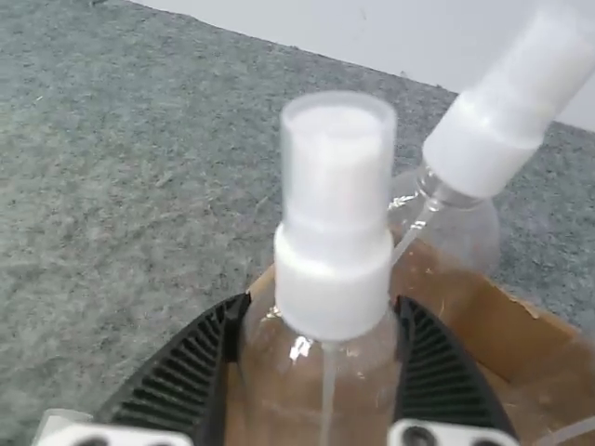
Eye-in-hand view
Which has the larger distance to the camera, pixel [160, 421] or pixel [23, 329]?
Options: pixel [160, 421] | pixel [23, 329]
pixel [23, 329]
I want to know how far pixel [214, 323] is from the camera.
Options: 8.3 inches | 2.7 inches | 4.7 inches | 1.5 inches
4.7 inches
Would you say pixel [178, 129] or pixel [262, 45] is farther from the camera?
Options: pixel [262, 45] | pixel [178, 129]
pixel [262, 45]
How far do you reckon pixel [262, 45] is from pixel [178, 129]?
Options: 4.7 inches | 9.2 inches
4.7 inches
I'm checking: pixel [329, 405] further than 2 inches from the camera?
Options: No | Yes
Yes
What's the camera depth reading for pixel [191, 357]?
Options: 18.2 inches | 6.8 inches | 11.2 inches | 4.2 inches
4.2 inches
